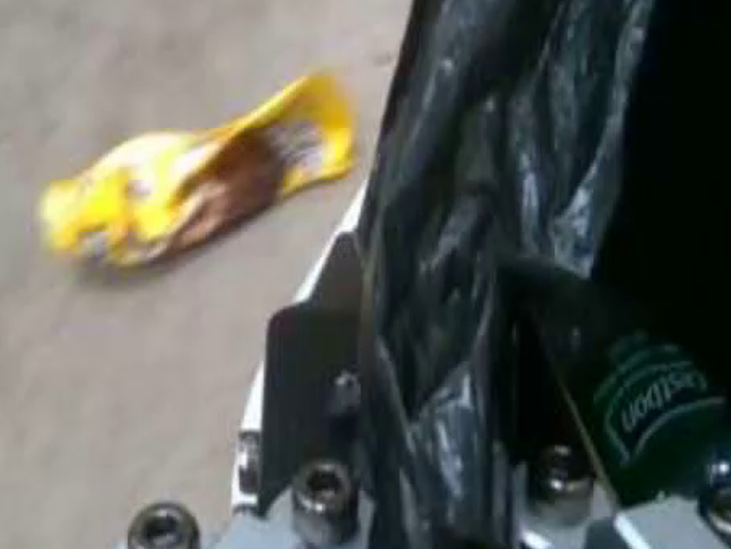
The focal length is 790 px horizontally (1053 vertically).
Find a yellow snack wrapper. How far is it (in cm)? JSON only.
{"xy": [162, 193], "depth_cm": 45.6}
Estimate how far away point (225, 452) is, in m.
0.424
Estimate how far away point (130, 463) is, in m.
0.430
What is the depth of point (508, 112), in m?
0.106
